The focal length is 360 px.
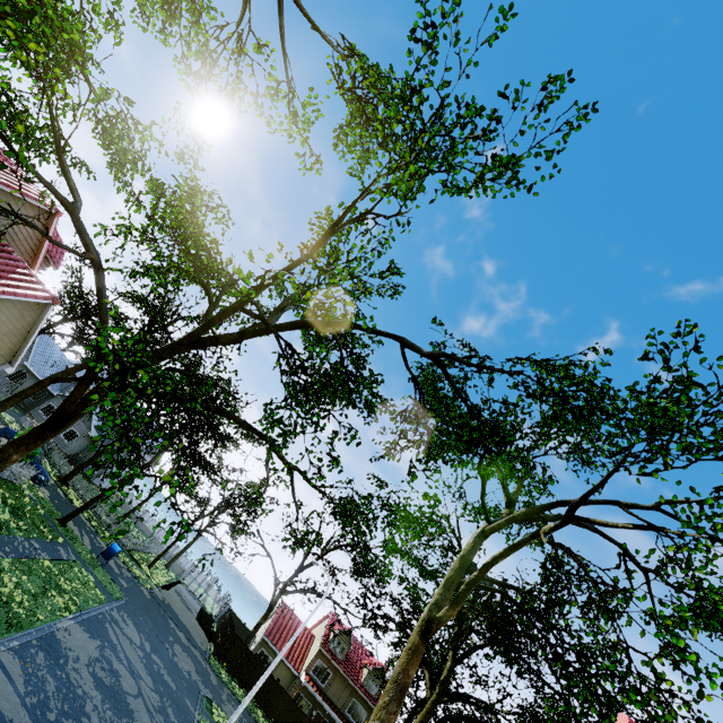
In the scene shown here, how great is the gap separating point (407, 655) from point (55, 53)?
23.6m

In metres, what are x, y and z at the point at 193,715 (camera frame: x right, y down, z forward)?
(-7.95, 16.79, 17.14)

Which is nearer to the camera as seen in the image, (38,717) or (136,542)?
(38,717)

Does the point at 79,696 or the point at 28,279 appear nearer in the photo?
the point at 79,696

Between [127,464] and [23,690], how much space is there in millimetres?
8551

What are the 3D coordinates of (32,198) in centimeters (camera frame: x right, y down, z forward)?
(-1662, -824, 1825)

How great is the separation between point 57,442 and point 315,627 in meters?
36.4

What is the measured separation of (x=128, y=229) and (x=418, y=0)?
9.08 m

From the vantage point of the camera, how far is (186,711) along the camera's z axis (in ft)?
55.1

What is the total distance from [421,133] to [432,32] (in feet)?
4.21

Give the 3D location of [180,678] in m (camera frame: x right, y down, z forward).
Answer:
(-9.72, 16.98, 19.38)

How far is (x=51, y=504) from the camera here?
23.0m

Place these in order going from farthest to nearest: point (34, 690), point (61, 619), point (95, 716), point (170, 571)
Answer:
point (170, 571) → point (61, 619) → point (95, 716) → point (34, 690)

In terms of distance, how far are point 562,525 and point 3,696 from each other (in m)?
18.7

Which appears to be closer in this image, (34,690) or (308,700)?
(34,690)

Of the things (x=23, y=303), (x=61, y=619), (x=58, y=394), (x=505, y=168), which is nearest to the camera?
(x=505, y=168)

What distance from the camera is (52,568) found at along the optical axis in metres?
15.6

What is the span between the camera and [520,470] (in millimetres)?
8086

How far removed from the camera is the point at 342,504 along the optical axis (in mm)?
10344

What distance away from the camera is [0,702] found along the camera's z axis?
8.05 meters

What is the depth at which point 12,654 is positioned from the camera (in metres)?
9.59

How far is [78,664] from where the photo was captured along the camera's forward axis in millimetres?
11891

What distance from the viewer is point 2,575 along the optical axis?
38.5 feet
